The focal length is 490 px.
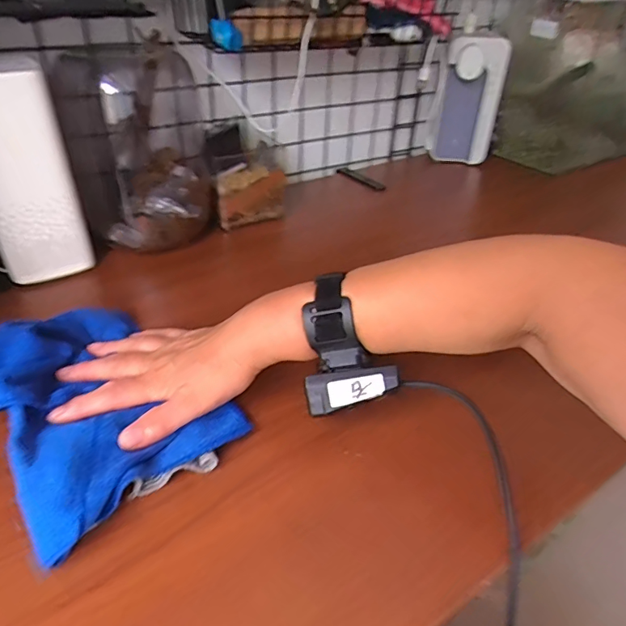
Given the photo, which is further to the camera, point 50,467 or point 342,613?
point 50,467

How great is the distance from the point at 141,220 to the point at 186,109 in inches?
6.89

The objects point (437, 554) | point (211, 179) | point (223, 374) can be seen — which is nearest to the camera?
point (437, 554)

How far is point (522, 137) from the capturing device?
0.801 meters

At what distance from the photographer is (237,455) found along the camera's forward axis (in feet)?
1.147

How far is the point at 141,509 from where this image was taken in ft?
1.040

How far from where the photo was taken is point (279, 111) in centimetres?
72.8

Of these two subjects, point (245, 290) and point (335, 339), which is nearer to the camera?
point (335, 339)

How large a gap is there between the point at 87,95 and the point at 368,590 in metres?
0.495

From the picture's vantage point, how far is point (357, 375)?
351 millimetres

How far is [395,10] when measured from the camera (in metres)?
0.612

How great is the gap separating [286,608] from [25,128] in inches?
17.79

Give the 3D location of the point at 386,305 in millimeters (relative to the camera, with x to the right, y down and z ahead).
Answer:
(49, -5, 326)

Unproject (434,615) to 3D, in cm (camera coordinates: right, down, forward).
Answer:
(6.7, 16.7, 26.8)

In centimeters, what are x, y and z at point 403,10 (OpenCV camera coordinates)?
(11.6, -38.6, 62.2)

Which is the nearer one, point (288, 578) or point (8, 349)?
point (288, 578)

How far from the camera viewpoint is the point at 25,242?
1.632 ft

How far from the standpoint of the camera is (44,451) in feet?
1.082

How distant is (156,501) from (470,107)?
72.5cm

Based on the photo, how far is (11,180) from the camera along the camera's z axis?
46.2 centimetres

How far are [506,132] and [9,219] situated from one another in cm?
74.6

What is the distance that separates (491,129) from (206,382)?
695 millimetres

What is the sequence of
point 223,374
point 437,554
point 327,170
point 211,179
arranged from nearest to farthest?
point 437,554
point 223,374
point 211,179
point 327,170
